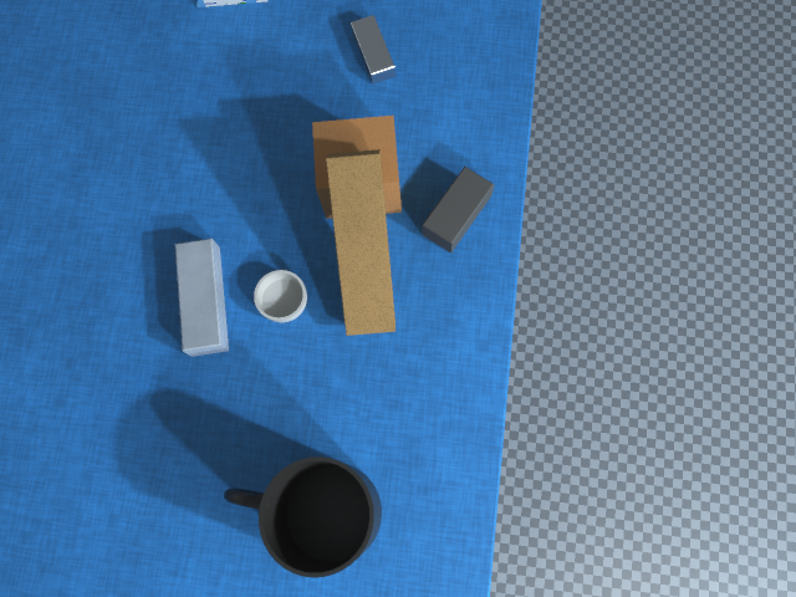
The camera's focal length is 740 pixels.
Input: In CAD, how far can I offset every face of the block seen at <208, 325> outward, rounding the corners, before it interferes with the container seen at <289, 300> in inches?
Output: 1.2 inches
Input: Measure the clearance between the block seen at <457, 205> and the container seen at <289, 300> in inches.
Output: 4.5 inches
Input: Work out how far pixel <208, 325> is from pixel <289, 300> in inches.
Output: 2.8 inches
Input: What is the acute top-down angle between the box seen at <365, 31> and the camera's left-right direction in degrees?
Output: 70°
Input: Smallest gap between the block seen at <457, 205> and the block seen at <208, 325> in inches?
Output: 7.1 inches
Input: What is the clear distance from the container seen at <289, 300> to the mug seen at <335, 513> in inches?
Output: 4.8 inches
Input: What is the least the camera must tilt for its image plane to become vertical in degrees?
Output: 75°
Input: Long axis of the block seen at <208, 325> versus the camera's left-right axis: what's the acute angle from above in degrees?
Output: 82°
